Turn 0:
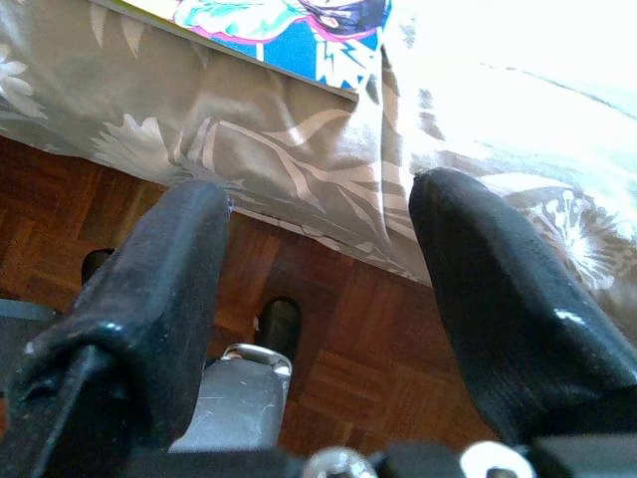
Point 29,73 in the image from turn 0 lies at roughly 10.9 inches from the camera.
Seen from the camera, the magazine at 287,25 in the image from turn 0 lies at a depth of 9.7 inches.
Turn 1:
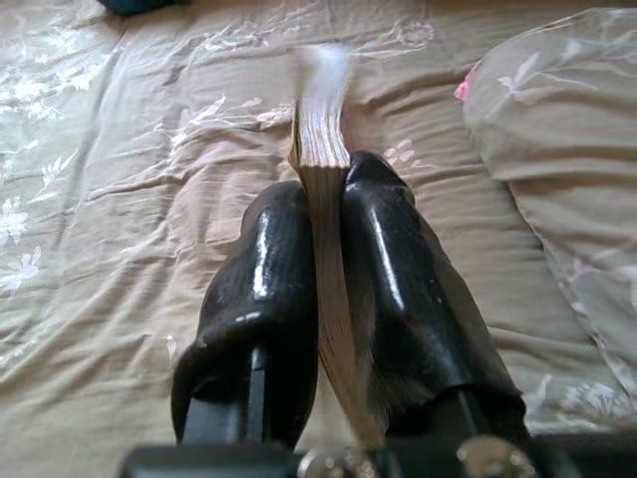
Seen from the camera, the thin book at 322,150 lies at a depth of 3.3 inches.
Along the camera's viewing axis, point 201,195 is 21.0 inches out.
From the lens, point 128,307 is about 17.6 inches away.
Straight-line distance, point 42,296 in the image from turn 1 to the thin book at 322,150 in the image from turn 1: 20.5 inches.
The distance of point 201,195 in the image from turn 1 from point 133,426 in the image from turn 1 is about 11.2 inches.
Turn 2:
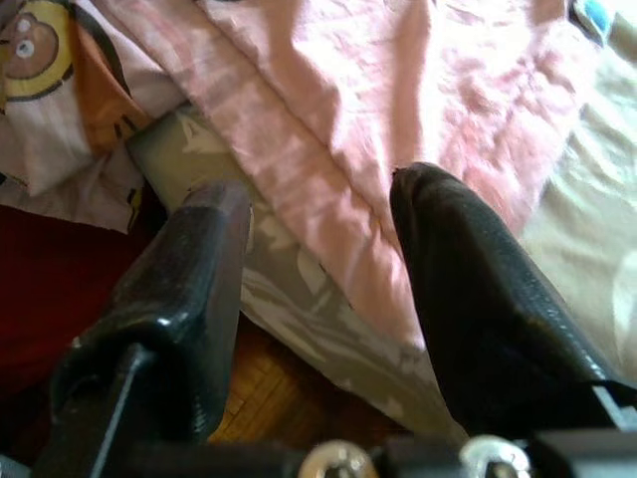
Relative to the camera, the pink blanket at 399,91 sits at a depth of 11.3 inches.
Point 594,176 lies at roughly 10.8 inches from the camera.
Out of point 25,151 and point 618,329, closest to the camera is point 618,329.
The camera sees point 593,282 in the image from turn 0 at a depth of 11.6 inches.
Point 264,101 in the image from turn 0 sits 10.4 inches from the camera.
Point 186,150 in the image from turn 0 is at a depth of 11.6 inches.
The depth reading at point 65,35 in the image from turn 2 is 11.3 inches.
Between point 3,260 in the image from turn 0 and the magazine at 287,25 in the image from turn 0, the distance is 28.5 inches.
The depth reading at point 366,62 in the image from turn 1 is 25.4 inches.
